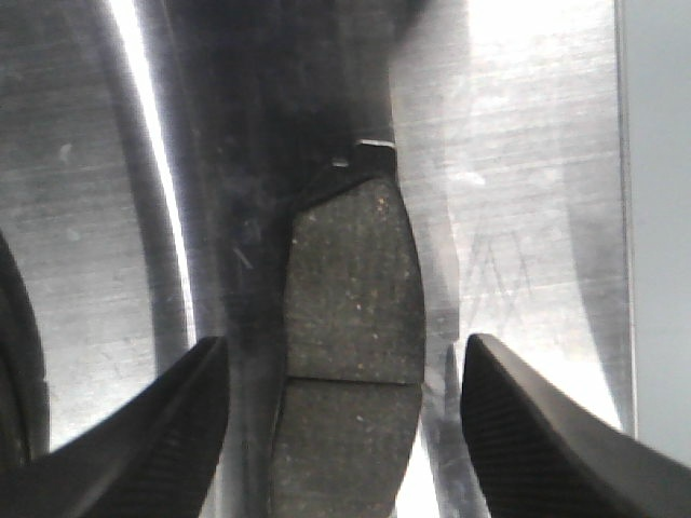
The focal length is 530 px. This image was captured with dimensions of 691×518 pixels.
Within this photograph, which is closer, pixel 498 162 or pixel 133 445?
pixel 133 445

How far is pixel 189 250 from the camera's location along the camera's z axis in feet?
0.44

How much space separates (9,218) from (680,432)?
0.18m

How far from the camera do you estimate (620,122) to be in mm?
124

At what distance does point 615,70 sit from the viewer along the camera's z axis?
0.12 metres

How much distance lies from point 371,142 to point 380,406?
63 mm

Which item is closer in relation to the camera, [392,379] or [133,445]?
[133,445]

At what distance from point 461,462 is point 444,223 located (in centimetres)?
6.5

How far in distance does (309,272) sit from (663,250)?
3.37 inches

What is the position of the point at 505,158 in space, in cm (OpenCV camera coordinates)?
(3.8, -2.0, 12.7)

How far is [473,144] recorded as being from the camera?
0.13 m

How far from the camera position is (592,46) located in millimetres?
121

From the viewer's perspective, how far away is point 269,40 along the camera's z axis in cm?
12.3

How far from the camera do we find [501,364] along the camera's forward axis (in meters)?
0.10

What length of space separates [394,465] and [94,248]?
9.2 cm

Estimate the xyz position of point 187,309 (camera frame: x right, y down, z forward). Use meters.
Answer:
(-0.040, 0.017, 0.136)

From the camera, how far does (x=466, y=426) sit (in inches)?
4.51

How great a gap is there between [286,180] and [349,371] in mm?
48

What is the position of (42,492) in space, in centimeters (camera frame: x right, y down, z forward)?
(-3.5, 2.9, 6.2)

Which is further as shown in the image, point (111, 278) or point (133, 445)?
point (111, 278)

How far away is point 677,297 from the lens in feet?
0.43
